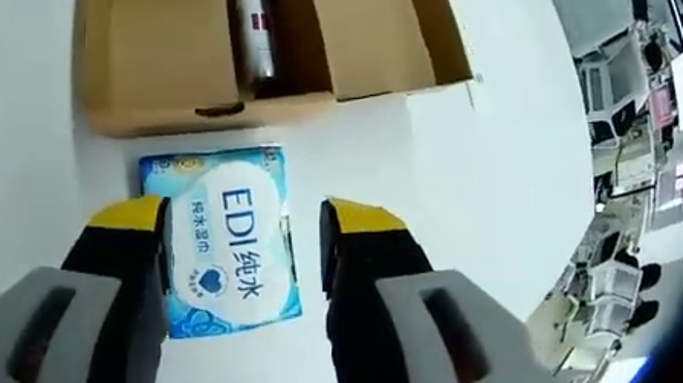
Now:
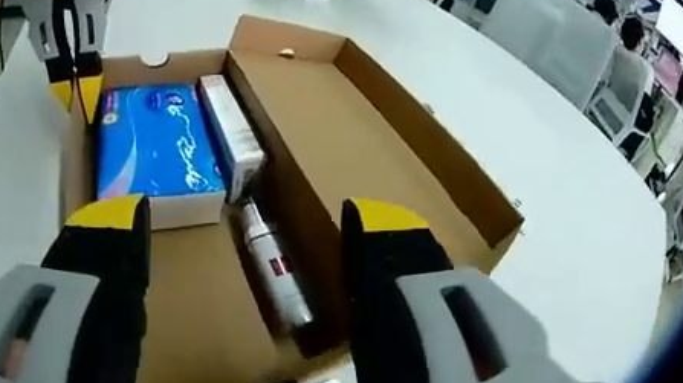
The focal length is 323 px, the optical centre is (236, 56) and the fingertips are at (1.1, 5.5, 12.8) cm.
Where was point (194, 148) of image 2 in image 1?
out of view
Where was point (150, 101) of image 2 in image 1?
out of view
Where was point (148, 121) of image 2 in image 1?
out of view
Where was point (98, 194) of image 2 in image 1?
out of view
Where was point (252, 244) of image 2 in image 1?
out of view
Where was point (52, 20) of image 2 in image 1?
out of view
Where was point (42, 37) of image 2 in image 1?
out of view
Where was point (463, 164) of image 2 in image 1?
[443, 11]
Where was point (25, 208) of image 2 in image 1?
out of view
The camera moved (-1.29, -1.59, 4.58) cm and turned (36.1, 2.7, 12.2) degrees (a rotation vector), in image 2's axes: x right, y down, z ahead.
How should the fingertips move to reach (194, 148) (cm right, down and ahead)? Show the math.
Match in image 1: out of view, so can't triangulate
Estimated depth ~ 25.7 cm
Right of the camera ~ -3.4 cm
Down from the camera ~ 7.7 cm
Offset = (right, down, depth) - fingertips = (-3.4, 7.7, 25.7) - (1.1, 5.5, 12.8) = (-4.5, 2.2, 12.9) cm
Between the fingers? no
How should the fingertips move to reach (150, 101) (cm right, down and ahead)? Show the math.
Match in image 1: out of view, so can't triangulate
Estimated depth ~ 29.7 cm
Right of the camera ~ -8.1 cm
Down from the camera ~ 4.3 cm
Offset = (right, down, depth) - fingertips = (-8.1, 4.3, 29.7) - (1.1, 5.5, 12.8) = (-9.2, -1.2, 16.9) cm
Between the fingers? no
